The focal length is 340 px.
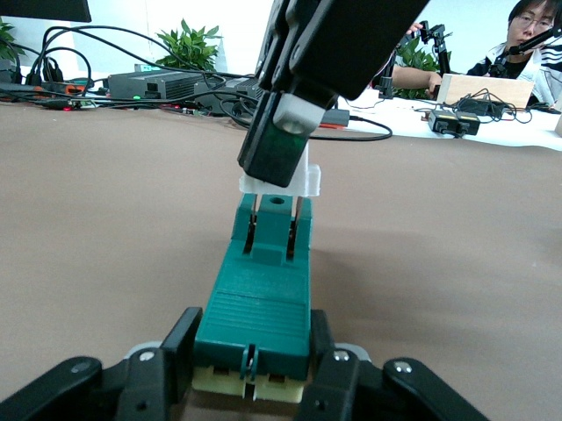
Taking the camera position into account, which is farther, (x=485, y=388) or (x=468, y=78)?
(x=468, y=78)

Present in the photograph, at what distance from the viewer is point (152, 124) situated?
0.545 m

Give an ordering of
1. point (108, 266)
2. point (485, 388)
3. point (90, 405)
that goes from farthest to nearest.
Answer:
point (108, 266), point (485, 388), point (90, 405)

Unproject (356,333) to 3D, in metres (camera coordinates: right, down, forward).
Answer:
(0.037, 0.061, 0.173)

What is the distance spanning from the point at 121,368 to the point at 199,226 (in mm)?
151

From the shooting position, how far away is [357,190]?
0.350 m

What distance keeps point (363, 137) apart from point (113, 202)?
15.53 inches

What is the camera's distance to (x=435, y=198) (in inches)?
13.61

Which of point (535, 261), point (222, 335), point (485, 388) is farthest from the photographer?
point (535, 261)

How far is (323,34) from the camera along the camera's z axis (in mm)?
128

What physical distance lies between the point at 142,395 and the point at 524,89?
132.0cm

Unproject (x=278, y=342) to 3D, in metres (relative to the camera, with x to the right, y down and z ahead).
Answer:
(-0.002, 0.048, 0.126)

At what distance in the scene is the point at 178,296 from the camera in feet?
0.619

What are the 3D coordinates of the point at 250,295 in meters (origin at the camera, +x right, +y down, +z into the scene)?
(-0.014, 0.035, 0.147)

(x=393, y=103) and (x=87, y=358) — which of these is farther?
(x=393, y=103)

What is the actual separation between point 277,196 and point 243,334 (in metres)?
0.089

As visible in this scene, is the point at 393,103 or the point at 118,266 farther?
the point at 393,103

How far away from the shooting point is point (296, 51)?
5.46 inches

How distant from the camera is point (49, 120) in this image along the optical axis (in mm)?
521

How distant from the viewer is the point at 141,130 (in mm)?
506

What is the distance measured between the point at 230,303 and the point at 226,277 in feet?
0.055

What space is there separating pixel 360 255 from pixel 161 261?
13.4 centimetres

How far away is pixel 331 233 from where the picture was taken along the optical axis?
0.871ft
